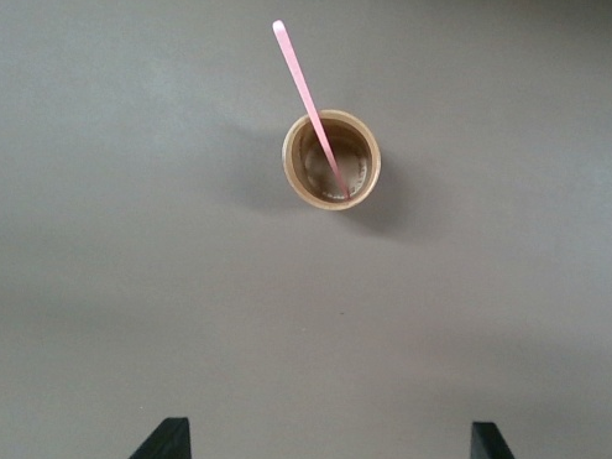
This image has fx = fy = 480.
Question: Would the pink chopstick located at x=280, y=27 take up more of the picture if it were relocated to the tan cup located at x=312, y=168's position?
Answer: no

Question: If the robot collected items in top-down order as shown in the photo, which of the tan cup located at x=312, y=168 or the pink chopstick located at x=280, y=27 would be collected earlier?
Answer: the pink chopstick

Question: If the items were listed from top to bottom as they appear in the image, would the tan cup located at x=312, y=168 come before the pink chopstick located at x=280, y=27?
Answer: no

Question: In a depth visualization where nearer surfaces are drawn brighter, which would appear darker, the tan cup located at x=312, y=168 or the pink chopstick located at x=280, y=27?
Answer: the tan cup

